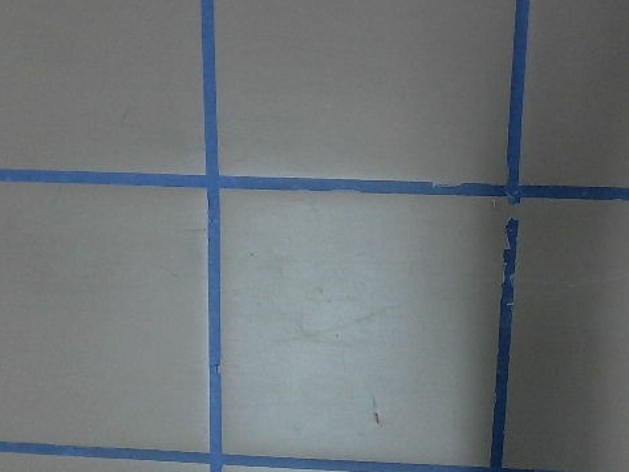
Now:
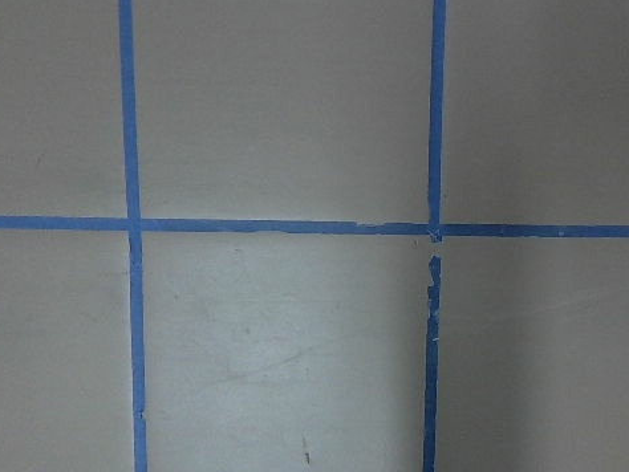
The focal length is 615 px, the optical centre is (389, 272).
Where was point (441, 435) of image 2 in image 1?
[512, 402]
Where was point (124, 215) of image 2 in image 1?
[203, 172]
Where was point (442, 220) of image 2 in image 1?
[521, 181]
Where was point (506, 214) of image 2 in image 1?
[589, 175]
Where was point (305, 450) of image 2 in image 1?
[375, 410]
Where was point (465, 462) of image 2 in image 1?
[536, 430]
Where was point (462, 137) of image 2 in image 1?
[545, 94]
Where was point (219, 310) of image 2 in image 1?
[293, 269]
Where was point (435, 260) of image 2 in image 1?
[512, 223]
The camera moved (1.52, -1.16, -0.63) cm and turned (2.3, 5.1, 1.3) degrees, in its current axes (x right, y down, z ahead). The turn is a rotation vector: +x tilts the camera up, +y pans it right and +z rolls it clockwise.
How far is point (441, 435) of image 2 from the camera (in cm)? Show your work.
Match in image 1: (512, 402)
Lens distortion: small
With the camera's turn undone = (512, 402) rotated by (-2.3, -5.1, -1.3) degrees = (460, 424)
Shift in x = 460 − 441 = 19 px
Pixels from centre = 460 − 389 = 71 px
Depth = (focal length × move right − pixels from centre × move ahead) / shift = (615 × 1.52 − 71 × (-0.63)) / 19 = (934.8 − (-44.73)) / 19 = 979.53 / 19 = 51.6 cm
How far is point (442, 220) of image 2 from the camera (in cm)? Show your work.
Match in image 1: (521, 181)
Lens distortion: small
With the camera's turn undone = (521, 181) rotated by (-2.3, -5.1, -1.3) degrees = (462, 205)
Shift in x = 462 − 442 = 20 px
Pixels from centre = 462 − 389 = 73 px
Depth = (focal length × move right − pixels from centre × move ahead) / shift = (615 × 1.52 − 73 × (-0.63)) / 20 = (934.8 − (-45.99)) / 20 = 980.79 / 20 = 49.0 cm
